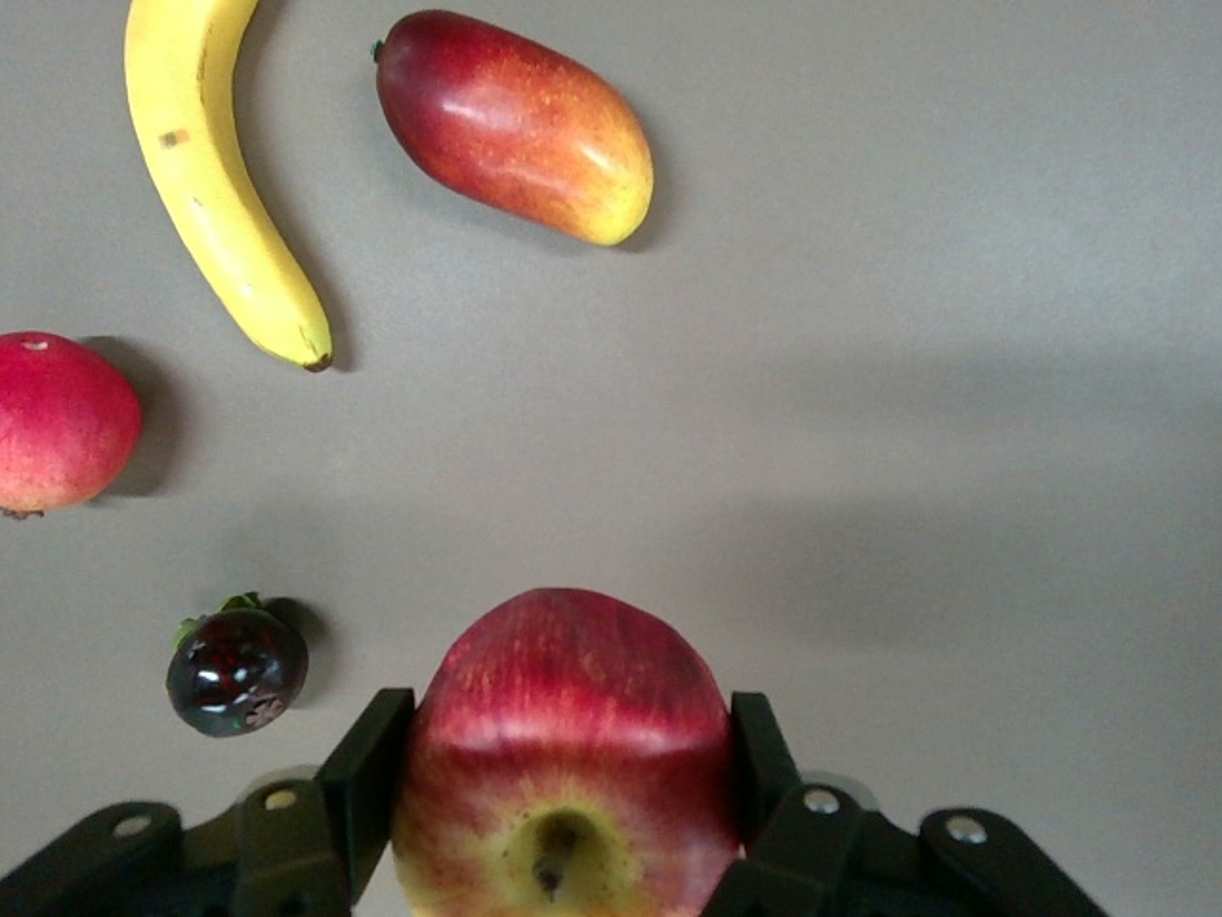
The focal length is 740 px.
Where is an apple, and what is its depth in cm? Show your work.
Location: (566, 778)
Endpoints: (405, 752), (732, 752)
Size in the image = 732 - 405 = 327 px
Actual size ≈ 6.1 cm
Depth = focal length × actual size / size in the image = 740 × 6.1 / 327 = 13.8 cm
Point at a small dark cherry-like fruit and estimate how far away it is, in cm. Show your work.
Location: (239, 663)
Endpoints: (209, 616), (264, 725)
Size in the image = √((264 - 209)² + (725 - 616)²) = 122 px
Actual size ≈ 5.8 cm
Depth = focal length × actual size / size in the image = 740 × 5.8 / 122 = 35.2 cm
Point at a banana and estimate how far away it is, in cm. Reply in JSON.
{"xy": [180, 42], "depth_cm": 30.0}
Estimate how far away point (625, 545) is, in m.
0.36
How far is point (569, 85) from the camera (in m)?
0.28
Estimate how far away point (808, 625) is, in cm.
36.0
